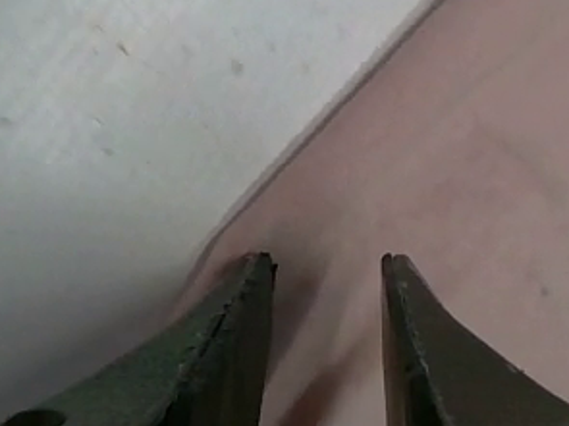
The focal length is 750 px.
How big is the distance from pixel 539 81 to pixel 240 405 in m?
0.12

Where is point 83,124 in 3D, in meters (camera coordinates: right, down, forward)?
(-0.033, -0.015, 0.129)

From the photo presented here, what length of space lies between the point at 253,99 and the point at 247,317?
0.04 m

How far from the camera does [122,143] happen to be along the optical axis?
0.13 m

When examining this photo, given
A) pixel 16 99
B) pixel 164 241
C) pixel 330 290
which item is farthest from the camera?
pixel 330 290

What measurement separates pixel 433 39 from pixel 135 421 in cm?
12.1

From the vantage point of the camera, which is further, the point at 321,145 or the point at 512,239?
the point at 512,239

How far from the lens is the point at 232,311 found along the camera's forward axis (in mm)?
113

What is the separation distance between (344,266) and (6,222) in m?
0.07

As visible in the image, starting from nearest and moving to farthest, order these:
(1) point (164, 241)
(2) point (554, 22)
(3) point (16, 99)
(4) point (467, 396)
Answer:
(4) point (467, 396) → (3) point (16, 99) → (1) point (164, 241) → (2) point (554, 22)

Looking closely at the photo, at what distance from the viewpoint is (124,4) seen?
0.13 meters

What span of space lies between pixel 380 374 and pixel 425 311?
7.0cm

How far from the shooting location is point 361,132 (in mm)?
161

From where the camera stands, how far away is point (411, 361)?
0.304 ft

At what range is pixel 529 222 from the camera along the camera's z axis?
0.660 feet

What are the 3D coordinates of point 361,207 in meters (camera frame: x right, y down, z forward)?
(0.017, -0.001, 0.164)

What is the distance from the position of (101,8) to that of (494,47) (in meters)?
0.10

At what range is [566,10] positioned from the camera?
194mm

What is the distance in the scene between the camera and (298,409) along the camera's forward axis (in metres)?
0.17

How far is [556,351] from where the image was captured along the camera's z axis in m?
0.22

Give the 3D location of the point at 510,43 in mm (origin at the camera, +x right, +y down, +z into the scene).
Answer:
(57, -43, 182)

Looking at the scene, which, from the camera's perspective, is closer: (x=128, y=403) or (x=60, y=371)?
(x=128, y=403)

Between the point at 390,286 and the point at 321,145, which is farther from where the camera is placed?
the point at 321,145
